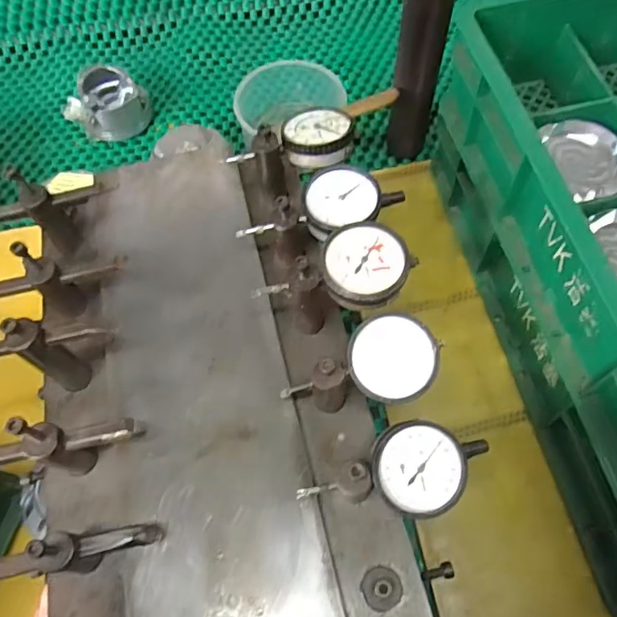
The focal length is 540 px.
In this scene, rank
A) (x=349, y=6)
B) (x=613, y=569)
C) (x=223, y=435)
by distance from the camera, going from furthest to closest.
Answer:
(x=349, y=6) → (x=613, y=569) → (x=223, y=435)

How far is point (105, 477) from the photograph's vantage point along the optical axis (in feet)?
1.17

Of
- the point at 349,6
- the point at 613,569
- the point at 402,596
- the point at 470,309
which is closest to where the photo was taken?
the point at 402,596

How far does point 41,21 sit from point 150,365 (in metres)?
0.67

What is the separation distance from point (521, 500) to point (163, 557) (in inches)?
12.65

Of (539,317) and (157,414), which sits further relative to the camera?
(539,317)

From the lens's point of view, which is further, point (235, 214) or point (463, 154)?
point (463, 154)

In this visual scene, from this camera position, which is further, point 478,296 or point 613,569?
point 478,296

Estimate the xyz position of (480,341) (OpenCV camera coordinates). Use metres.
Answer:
(0.177, 0.033, 0.550)

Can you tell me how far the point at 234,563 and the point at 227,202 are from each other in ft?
0.90

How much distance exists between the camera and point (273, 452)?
0.35 metres

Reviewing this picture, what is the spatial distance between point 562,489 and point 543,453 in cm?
3.4

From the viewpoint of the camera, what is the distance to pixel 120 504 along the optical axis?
34.4 centimetres

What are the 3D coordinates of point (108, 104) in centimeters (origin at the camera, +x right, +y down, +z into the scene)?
(-25.7, -26.2, 68.9)

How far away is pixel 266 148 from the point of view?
40.2 centimetres

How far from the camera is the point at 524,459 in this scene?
49.3 centimetres

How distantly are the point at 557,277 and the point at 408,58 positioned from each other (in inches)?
10.90

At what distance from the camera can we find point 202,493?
0.34 meters

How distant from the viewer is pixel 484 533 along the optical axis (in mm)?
463

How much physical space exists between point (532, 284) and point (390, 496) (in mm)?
234

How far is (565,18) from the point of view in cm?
49.4

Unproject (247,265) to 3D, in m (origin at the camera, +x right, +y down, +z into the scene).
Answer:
(-0.047, -0.033, 0.417)

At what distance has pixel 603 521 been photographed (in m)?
0.41
